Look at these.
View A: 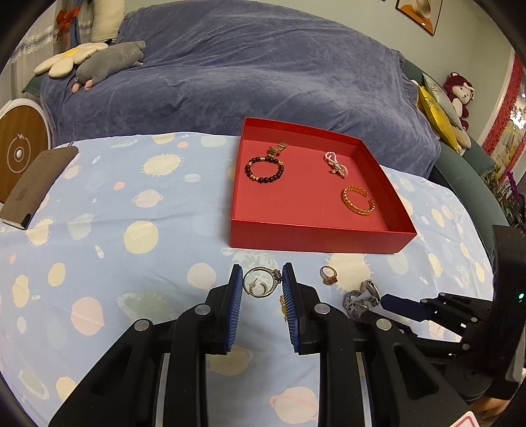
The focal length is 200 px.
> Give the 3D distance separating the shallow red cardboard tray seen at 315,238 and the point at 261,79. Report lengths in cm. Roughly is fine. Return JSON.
{"result_cm": 77}
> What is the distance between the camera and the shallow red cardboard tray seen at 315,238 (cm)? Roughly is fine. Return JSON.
{"result_cm": 21}
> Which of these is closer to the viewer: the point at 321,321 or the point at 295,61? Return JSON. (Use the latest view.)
{"result": "point at 321,321"}
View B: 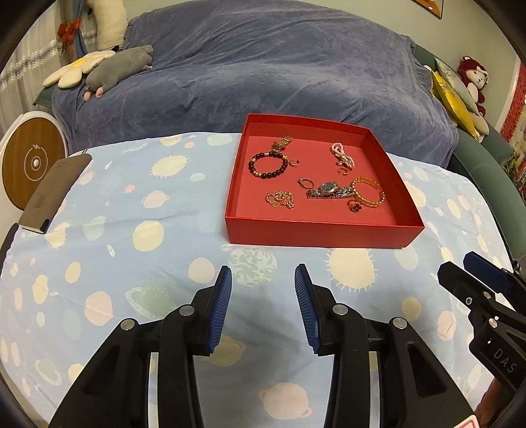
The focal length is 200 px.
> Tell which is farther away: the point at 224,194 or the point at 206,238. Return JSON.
{"result": "point at 224,194"}
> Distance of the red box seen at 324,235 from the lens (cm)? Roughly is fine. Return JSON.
{"result_cm": 21}
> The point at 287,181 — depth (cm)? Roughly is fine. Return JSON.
{"result_cm": 30}
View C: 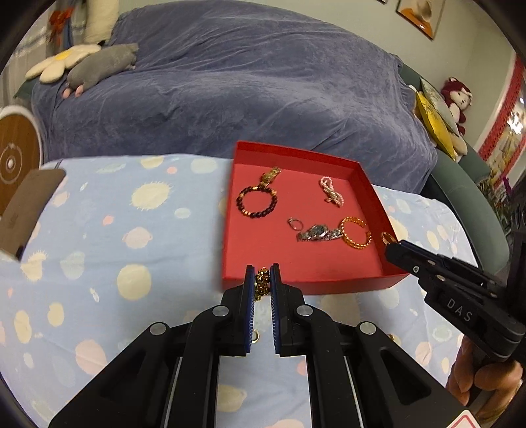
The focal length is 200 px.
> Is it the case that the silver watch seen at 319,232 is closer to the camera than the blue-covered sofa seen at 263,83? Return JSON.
{"result": true}
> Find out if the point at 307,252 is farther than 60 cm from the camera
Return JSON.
{"result": false}
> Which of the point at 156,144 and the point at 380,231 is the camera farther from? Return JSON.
{"result": "point at 156,144"}
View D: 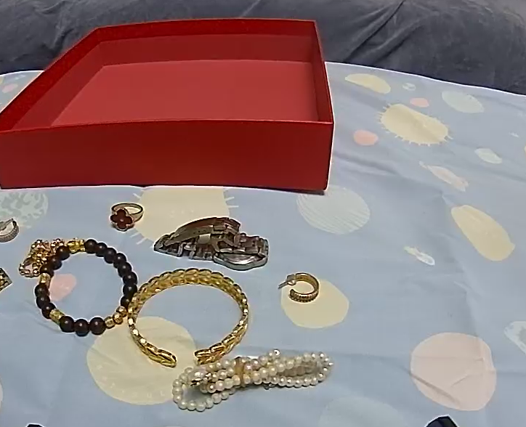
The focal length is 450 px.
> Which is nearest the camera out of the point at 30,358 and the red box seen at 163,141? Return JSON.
{"result": "point at 30,358"}
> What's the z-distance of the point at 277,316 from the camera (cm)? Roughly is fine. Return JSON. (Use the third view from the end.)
{"result_cm": 19}
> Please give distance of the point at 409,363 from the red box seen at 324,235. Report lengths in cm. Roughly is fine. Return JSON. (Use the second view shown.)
{"result_cm": 17}
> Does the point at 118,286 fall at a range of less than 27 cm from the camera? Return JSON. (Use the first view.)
{"result": true}
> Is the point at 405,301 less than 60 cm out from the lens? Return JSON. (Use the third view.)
{"result": true}
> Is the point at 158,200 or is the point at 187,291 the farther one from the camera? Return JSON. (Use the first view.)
{"result": "point at 158,200"}
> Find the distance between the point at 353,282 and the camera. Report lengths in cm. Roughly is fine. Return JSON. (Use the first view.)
{"result_cm": 22}
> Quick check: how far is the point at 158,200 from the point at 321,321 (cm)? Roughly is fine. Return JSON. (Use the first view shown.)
{"result_cm": 24}
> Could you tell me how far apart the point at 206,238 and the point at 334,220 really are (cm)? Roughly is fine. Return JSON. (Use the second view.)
{"result_cm": 16}
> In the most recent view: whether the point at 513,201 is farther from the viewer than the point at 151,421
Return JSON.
{"result": true}
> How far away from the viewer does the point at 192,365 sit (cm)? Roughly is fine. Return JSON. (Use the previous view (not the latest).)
{"result_cm": 5}
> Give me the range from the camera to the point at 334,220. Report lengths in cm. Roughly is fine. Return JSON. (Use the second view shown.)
{"result_cm": 26}
